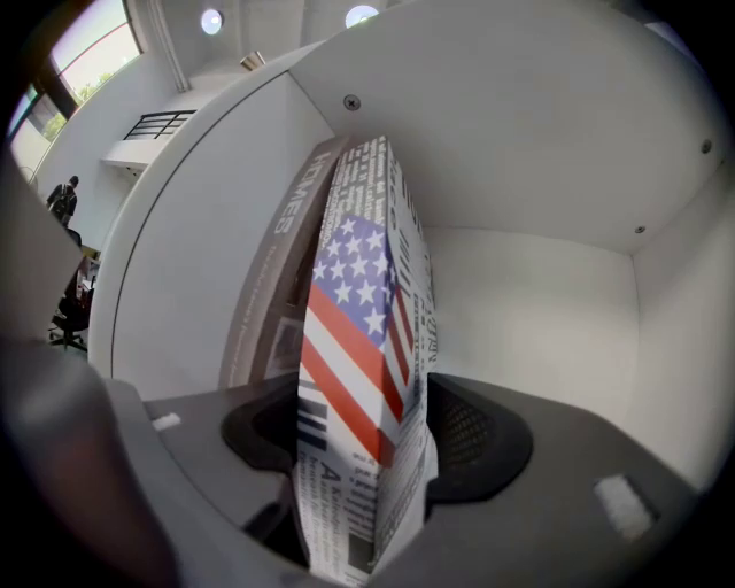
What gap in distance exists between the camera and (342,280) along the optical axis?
0.07 m

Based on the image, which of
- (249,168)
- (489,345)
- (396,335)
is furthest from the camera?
(489,345)

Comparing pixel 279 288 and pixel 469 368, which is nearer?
pixel 279 288

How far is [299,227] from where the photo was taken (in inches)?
3.67

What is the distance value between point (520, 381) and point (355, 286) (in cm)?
21.1

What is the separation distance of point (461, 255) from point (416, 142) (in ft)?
0.47

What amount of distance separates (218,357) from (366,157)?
158 millimetres

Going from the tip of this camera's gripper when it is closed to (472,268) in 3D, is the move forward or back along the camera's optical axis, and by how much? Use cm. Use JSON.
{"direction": "forward", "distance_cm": 9.3}

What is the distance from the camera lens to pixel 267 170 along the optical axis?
0.317 ft

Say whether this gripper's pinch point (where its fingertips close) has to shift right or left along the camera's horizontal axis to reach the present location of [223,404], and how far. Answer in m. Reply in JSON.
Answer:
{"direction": "left", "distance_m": 0.040}

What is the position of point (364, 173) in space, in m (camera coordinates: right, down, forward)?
(-0.003, -0.068, 0.090)

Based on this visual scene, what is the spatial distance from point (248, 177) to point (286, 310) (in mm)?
91

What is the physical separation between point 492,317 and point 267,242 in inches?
9.00

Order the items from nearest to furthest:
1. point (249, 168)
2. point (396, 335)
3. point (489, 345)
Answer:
point (396, 335), point (249, 168), point (489, 345)

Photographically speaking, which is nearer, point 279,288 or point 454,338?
point 279,288

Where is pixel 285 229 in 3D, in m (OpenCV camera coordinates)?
(-0.052, -0.038, 0.097)

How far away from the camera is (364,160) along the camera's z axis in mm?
95

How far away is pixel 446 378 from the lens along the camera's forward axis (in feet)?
0.25

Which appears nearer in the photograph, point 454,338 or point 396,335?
point 396,335

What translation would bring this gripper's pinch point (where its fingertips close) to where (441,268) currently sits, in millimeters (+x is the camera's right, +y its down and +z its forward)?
(102, -83, 111)

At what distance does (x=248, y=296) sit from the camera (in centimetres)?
9.2

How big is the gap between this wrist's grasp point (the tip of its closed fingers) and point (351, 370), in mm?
58

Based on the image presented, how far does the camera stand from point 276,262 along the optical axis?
9.1 centimetres

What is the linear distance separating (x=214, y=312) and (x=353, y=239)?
9.3 centimetres

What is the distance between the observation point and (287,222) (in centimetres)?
9.8

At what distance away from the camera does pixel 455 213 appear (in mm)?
196

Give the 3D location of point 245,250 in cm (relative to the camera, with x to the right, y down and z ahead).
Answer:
(-8.0, -2.6, 9.6)
